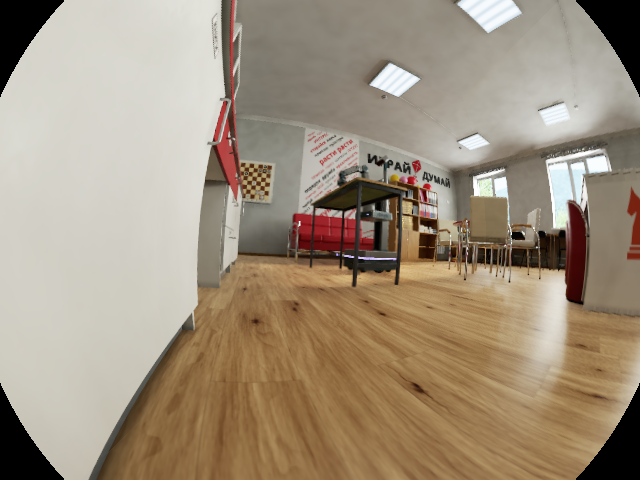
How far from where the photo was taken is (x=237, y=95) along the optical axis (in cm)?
300.6

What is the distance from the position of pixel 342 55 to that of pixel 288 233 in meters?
3.22

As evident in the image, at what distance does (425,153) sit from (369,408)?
5946mm

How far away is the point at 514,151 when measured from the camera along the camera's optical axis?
11.061 ft

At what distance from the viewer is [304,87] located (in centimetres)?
289.0

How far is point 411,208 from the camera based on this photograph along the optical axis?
4502mm

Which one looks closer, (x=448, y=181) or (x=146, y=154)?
(x=146, y=154)

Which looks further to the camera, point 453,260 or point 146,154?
point 453,260

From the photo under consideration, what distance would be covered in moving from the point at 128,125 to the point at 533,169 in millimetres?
6414

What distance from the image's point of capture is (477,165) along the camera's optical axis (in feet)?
15.63

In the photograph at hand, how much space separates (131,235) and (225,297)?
2.716ft

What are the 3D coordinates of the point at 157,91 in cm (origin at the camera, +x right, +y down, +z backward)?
(-21.4, -19.6, -16.9)

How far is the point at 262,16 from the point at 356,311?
308.3 cm

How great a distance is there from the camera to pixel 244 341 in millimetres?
521

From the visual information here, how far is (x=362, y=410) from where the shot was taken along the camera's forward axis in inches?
10.99

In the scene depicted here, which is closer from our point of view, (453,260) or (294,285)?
(294,285)

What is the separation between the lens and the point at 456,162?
16.291 ft

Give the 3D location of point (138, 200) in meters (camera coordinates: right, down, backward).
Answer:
(-0.233, -0.051, -0.197)

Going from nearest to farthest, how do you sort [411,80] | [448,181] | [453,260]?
[411,80] → [453,260] → [448,181]

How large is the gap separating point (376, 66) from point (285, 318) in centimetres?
330.9

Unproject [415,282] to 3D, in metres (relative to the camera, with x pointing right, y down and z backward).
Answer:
(0.841, 0.374, -1.706)

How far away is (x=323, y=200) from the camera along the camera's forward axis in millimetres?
2198

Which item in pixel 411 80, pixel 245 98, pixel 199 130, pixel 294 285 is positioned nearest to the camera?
pixel 199 130
